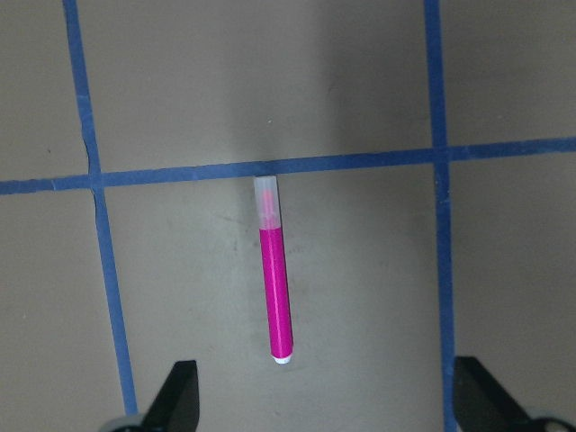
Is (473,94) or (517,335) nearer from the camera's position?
(473,94)

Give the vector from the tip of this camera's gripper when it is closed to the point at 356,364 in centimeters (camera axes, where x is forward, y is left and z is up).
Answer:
(13.8, -3.5, -4.7)

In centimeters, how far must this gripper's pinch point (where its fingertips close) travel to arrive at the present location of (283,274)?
12.8

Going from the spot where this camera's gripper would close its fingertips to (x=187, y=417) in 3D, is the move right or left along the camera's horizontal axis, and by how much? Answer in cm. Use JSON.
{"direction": "left", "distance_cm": 4.5}

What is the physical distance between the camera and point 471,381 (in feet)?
0.426

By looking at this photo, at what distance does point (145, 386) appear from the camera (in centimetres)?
30.5

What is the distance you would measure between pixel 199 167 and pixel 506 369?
25.7cm

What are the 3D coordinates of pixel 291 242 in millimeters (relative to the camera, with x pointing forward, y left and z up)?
(287, -1, -17)

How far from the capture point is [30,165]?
0.927 feet

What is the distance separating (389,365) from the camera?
298 mm

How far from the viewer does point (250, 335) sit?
11.72 inches

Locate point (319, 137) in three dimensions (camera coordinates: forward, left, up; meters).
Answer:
(0.275, -0.019, 0.053)

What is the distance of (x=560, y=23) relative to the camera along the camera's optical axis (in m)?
0.260

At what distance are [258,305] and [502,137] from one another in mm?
198

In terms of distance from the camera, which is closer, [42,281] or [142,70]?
[142,70]

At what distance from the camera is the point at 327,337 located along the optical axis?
0.296 meters

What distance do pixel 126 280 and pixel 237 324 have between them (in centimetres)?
8.4

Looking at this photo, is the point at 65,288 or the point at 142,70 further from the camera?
the point at 65,288

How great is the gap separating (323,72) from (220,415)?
0.253 metres

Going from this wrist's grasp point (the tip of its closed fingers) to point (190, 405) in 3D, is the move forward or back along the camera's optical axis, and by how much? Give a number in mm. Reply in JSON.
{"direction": "back", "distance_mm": 26}

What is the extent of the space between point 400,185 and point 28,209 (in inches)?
10.07

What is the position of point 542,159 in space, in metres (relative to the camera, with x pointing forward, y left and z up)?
(0.273, -0.165, 0.038)

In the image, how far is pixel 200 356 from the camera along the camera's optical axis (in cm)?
30.1

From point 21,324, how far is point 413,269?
0.284m

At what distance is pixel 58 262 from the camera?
11.56 inches
